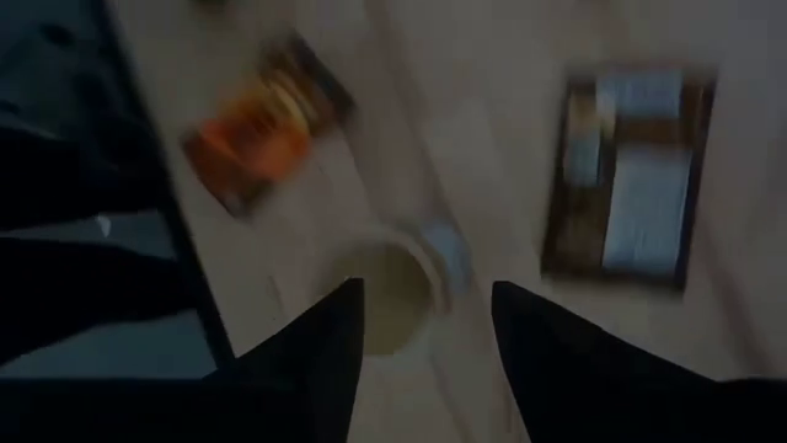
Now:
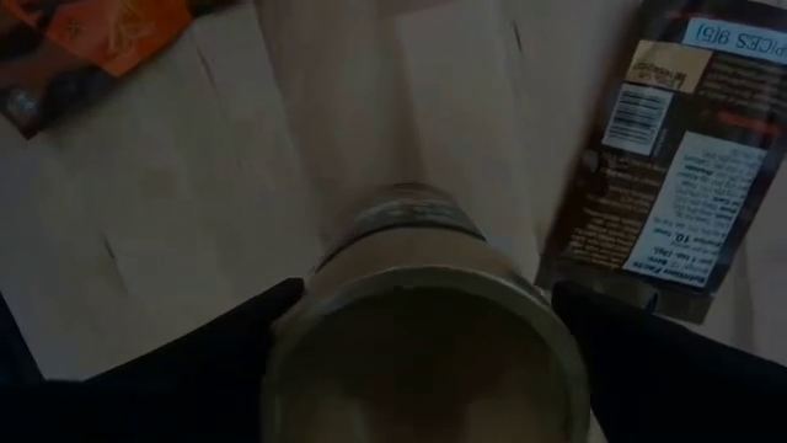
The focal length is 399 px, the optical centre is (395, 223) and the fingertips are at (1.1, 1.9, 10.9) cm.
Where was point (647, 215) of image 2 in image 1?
[607, 218]
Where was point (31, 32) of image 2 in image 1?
[237, 165]
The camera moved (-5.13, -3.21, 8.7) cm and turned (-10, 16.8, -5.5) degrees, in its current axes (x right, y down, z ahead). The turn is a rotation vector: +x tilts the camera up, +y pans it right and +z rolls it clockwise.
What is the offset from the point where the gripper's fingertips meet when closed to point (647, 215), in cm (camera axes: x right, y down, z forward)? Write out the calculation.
Same point in image 1: (607, 218)
Lens distortion: small
Corrected for the turn = (607, 218) rotated by (10, -16.8, 5.5) degrees = (478, 165)
Shift in x = 478 − 647 = -169 px
Pixels from centre = 478 − 395 = 83 px
Depth = (focal length × move right − pixels from centre × move ahead) ÷ shift = (399 × (-5.13) − 83 × 8.7) ÷ (-169) = (-2046.87 − 722.1) ÷ (-169) = -2768.97 ÷ (-169) = 16.4 cm
Right of the camera = (x − centre x) × depth ÷ focal length = (647 − 395) × 16.4 ÷ 399 = 10.4 cm
Down from the camera = (y − centre y) × depth ÷ focal length = (215 − 223) × 16.4 ÷ 399 = -0.3 cm
From the fingertips = (right, down, depth) − fingertips = (10.4, -0.3, 16.4) − (1.1, 1.9, 10.9) = (9.3, -2.2, 5.5) cm
Between the fingers? no
